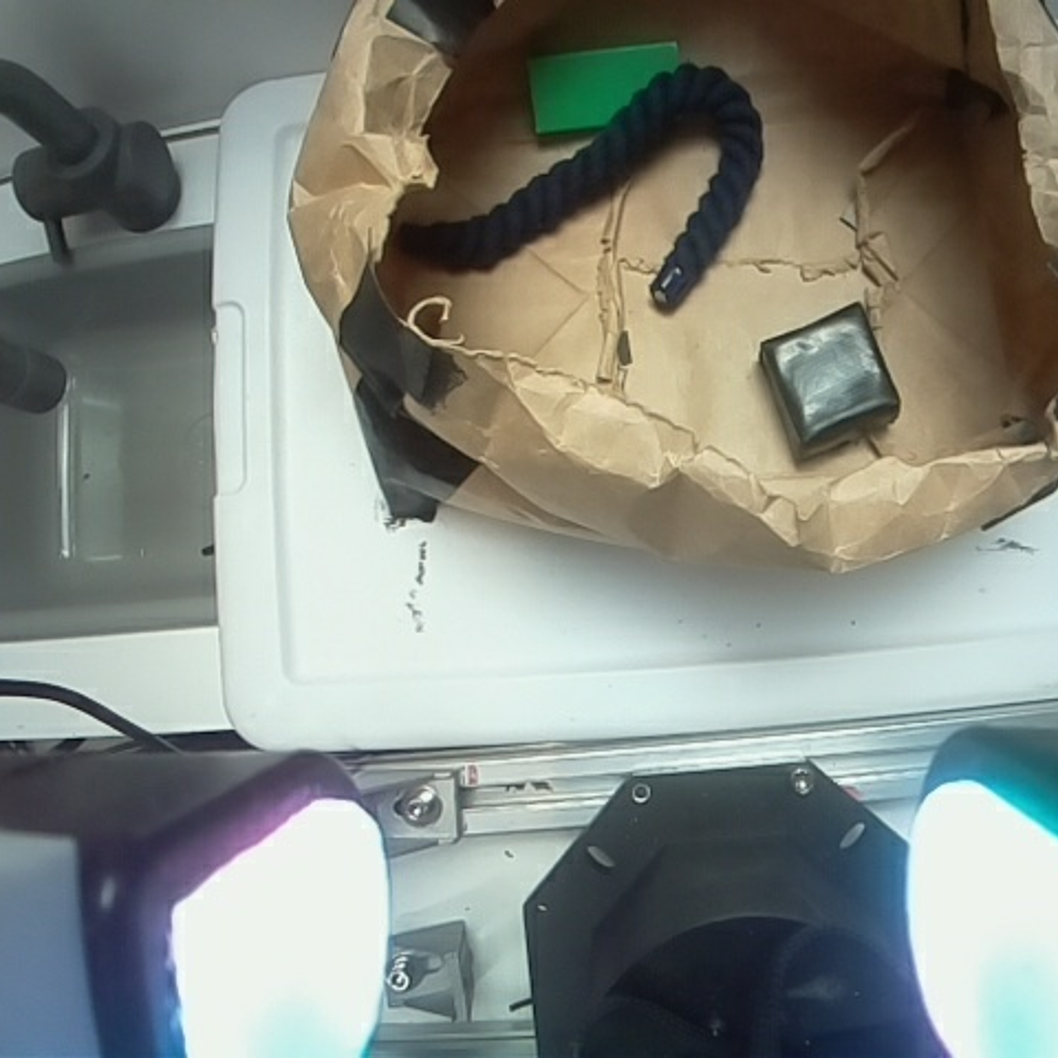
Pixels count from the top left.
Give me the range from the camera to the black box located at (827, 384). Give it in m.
~0.274 m
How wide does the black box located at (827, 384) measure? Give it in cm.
~4.3 cm
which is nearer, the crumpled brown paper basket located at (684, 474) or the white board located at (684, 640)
the crumpled brown paper basket
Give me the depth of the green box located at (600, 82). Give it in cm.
~29.2 cm
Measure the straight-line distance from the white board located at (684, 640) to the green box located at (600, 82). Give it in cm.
~23.1 cm
